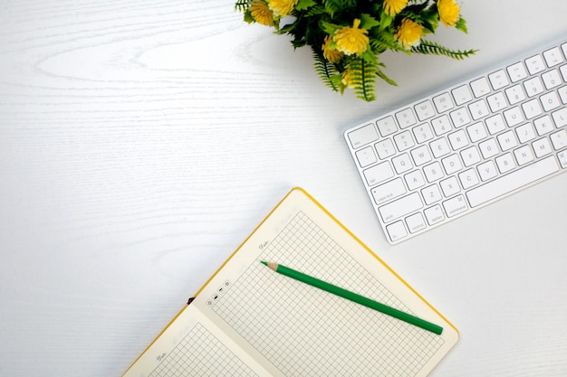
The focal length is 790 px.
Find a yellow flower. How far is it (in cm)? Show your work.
Pixel: (351, 39)
Edges: (336, 42), (366, 35)
Size in pixels = √((366 - 336)² + (42 - 35)²) = 31 px
Real size ≈ 2.5 cm
Distance from the camera = focal length × real size / size in pixels = 790 × 2.5 / 31 = 63.7 cm
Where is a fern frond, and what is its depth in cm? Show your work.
Pixel: (441, 51)
Edges: (413, 46), (473, 54)
Size in pixels = √((473 - 413)² + (54 - 46)²) = 61 px
Real size ≈ 5.3 cm
Distance from the camera = focal length × real size / size in pixels = 790 × 5.3 / 61 = 68.6 cm
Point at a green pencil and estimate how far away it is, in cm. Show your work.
Pixel: (354, 297)
Edges: (262, 261), (441, 332)
Size in pixels = √((441 - 262)² + (332 - 261)²) = 193 px
Real size ≈ 18.0 cm
Distance from the camera = focal length × real size / size in pixels = 790 × 18.0 / 193 = 73.7 cm
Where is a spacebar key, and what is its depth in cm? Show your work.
Pixel: (512, 181)
Edges: (468, 201), (556, 162)
Size in pixels = √((556 - 468)² + (201 - 162)²) = 96 px
Real size ≈ 9.0 cm
Distance from the camera = focal length × real size / size in pixels = 790 × 9.0 / 96 = 74.1 cm
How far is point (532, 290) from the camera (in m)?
0.756
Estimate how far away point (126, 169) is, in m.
0.750
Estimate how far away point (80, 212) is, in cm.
75.2
